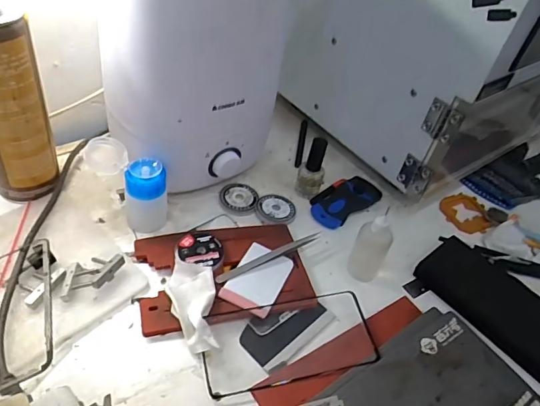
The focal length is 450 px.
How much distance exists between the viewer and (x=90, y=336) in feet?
1.31

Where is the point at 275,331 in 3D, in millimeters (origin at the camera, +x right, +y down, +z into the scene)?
(5, 121, 427)

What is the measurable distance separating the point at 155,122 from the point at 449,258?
13.47 inches

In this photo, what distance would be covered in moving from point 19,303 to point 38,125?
173mm

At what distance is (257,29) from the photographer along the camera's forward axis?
1.423 feet

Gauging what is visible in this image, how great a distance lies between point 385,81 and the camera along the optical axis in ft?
1.77

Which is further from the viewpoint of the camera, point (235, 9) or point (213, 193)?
point (213, 193)

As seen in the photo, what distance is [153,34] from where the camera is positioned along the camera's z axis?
0.39m

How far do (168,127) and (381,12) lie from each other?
27.4cm

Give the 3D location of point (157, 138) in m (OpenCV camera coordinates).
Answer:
(-0.114, -0.065, 0.458)

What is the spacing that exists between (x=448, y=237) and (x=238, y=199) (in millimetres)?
254

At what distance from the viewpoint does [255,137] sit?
0.53m

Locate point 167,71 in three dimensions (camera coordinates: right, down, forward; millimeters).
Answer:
(-94, -120, 412)

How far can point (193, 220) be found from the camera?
0.51m

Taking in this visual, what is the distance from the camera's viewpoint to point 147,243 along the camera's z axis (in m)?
0.47

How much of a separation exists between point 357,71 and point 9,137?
396 mm

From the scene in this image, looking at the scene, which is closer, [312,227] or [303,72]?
[312,227]

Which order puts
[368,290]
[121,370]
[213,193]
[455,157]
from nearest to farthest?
[121,370] → [368,290] → [213,193] → [455,157]

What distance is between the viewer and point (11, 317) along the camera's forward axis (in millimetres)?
391

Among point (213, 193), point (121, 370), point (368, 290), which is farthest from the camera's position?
point (213, 193)

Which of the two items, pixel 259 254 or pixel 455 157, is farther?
pixel 455 157

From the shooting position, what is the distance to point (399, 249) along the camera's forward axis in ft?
1.75

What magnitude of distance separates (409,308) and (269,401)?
0.579 feet
